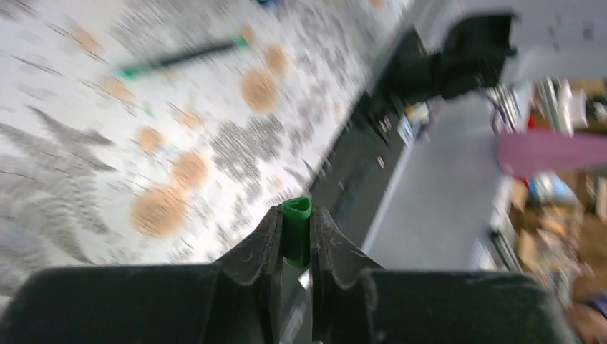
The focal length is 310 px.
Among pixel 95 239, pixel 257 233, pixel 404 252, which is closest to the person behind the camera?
pixel 257 233

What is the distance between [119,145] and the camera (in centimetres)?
22.5

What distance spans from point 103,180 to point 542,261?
3288mm

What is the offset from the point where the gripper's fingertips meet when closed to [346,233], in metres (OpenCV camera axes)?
(0.054, 0.053, 0.234)

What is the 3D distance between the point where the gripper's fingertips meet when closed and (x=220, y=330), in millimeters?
106

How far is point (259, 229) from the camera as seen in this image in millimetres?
109

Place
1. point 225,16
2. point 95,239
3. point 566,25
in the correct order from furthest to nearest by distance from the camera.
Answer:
point 566,25 → point 225,16 → point 95,239

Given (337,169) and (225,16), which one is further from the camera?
(337,169)

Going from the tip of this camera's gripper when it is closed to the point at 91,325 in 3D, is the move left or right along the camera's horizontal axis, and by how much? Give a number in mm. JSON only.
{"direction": "left", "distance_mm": 19}

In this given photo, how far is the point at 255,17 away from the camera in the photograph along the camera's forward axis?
30.5cm

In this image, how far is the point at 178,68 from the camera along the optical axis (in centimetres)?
25.5

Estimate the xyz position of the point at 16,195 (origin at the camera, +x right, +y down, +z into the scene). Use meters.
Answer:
(-0.179, 0.012, 0.188)

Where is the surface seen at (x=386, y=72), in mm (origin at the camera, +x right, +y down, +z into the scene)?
(117, -149, 443)

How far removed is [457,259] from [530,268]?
2.585 metres

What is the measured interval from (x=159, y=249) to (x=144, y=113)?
107 mm

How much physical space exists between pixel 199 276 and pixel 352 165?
369 millimetres

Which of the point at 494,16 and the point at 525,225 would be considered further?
the point at 525,225

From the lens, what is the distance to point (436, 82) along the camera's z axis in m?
0.393

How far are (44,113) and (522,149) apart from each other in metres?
0.871

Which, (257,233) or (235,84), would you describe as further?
(235,84)

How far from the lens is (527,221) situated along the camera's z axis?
2.832 meters

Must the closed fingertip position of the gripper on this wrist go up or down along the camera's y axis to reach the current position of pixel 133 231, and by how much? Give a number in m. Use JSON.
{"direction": "down", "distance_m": 0.023}

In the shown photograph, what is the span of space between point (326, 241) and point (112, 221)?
19.3 centimetres

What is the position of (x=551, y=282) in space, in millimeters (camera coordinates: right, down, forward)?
(2087, 903, 2577)

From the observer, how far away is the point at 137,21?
0.234m

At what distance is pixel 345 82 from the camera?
0.392 meters

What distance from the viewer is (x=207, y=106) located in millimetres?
270
